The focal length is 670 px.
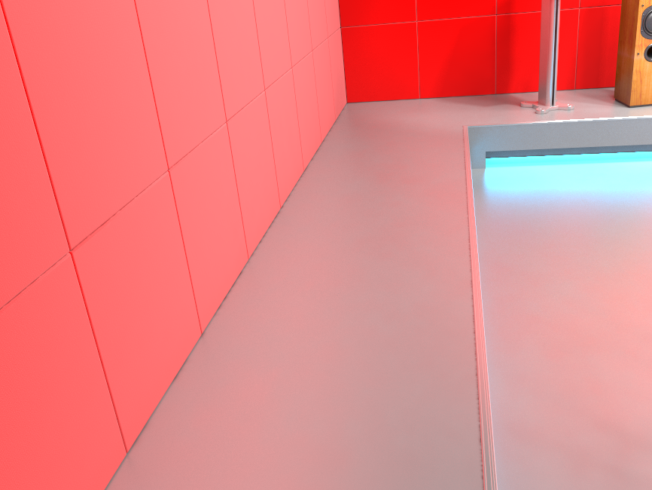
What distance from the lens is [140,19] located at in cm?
160

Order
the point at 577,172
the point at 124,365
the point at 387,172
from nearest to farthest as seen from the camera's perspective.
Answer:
the point at 124,365 → the point at 387,172 → the point at 577,172

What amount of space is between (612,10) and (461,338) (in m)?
3.18

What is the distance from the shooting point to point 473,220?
2515 millimetres

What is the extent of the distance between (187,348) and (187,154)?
54 centimetres

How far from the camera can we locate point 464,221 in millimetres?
2523

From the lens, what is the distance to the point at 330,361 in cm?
175

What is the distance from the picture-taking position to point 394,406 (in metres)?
1.55

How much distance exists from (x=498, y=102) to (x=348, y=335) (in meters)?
2.80

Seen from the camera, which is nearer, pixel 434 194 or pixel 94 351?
pixel 94 351

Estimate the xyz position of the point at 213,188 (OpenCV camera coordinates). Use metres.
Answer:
(-0.35, -0.17, 2.05)

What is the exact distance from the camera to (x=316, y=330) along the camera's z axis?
6.24 feet

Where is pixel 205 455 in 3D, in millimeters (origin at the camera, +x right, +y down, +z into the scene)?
(-265, 462, 1464)

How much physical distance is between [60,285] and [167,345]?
50 cm

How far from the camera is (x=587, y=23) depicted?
416cm

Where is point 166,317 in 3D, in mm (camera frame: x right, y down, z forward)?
(-407, 186, 1707)

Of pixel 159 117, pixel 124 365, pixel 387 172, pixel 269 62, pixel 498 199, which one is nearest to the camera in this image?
pixel 124 365

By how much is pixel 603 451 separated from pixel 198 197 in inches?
50.7

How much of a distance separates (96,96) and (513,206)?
2.35 m

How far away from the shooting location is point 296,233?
101 inches

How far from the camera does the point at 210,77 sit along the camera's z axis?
2.05 meters

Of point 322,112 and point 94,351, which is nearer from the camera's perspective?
point 94,351

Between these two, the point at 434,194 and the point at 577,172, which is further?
the point at 577,172
